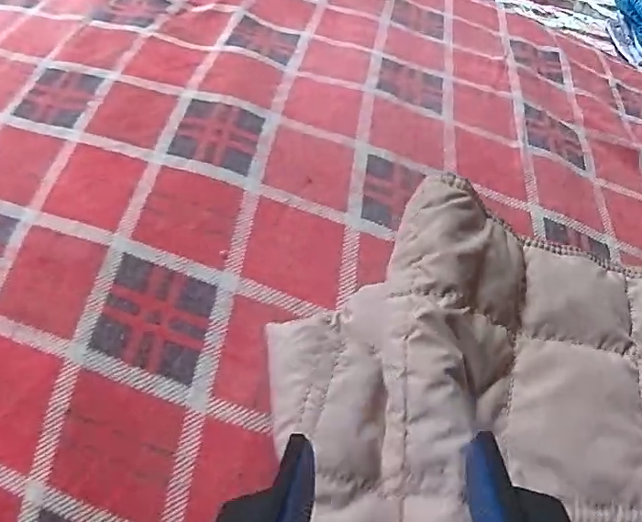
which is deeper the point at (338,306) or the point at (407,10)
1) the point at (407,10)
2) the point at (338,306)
1) the point at (407,10)
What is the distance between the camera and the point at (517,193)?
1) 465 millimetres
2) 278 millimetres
2) 278 millimetres
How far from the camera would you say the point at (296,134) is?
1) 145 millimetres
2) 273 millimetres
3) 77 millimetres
2) 273 millimetres
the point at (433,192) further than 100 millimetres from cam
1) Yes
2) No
1) Yes
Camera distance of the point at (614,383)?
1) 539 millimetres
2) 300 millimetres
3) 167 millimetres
3) 167 millimetres
